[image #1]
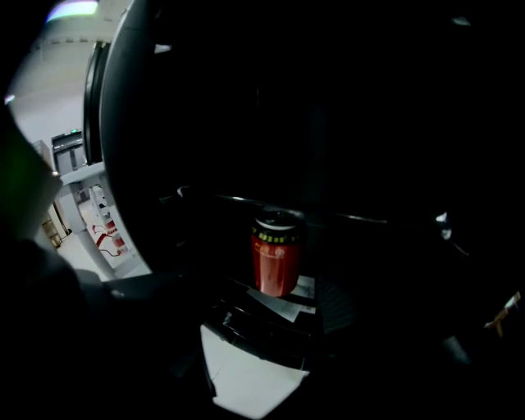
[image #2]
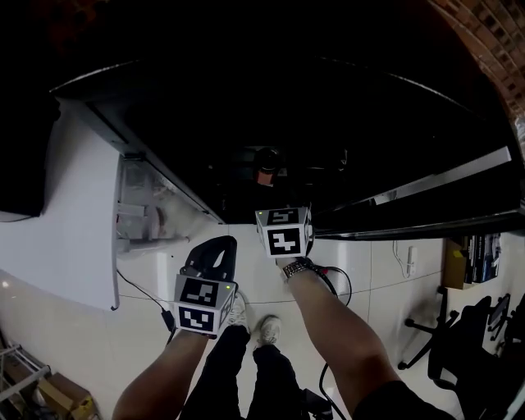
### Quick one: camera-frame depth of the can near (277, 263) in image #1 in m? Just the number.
0.118

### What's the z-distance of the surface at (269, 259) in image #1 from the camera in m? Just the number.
0.123

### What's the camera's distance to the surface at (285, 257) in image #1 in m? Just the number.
0.124

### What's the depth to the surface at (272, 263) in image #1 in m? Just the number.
0.122

